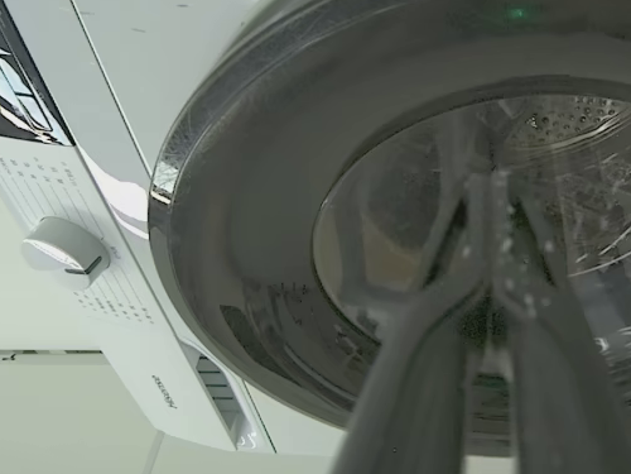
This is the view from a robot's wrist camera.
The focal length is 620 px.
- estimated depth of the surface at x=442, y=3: 10 inches
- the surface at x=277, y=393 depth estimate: 21 inches
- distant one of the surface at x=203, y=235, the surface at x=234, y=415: The surface at x=234, y=415
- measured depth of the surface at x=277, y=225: 15 inches
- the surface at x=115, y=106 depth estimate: 15 inches
